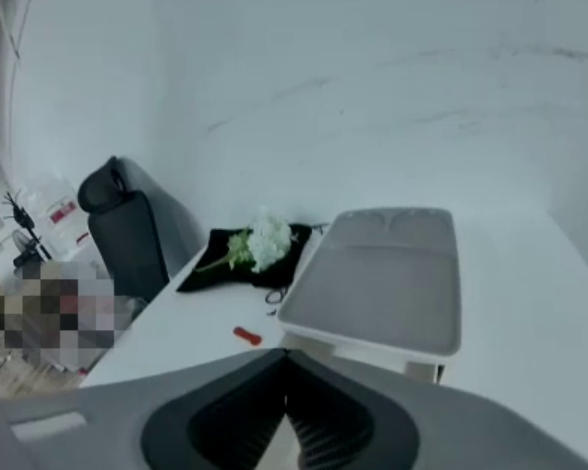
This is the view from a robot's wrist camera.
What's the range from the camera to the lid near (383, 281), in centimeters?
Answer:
I'd estimate 24.8 cm.
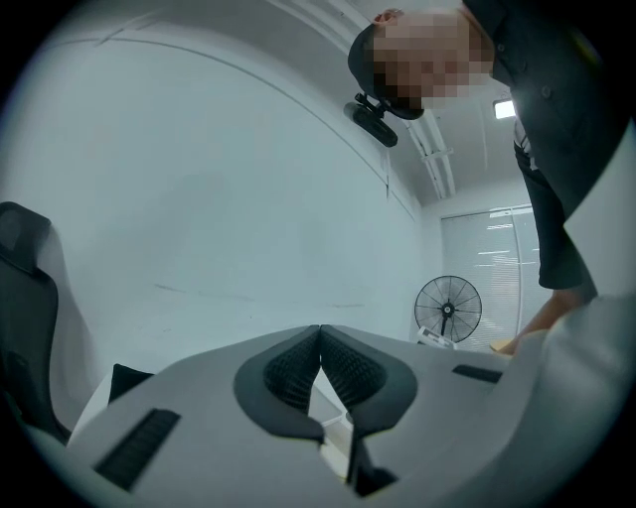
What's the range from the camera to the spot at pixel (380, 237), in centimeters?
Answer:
I'd estimate 108.7 cm.
